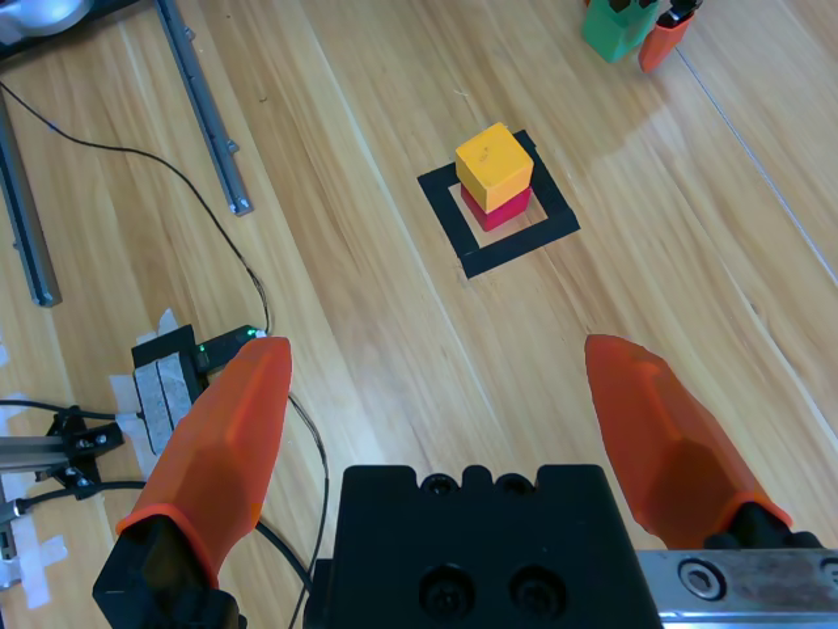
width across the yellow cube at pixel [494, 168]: 50 mm.
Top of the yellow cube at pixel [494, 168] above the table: 77 mm.
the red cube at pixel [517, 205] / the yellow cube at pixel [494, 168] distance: 58 mm.
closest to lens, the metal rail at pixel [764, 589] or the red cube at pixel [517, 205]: The metal rail.
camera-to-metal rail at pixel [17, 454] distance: 349 mm.
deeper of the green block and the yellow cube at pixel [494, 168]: The green block.
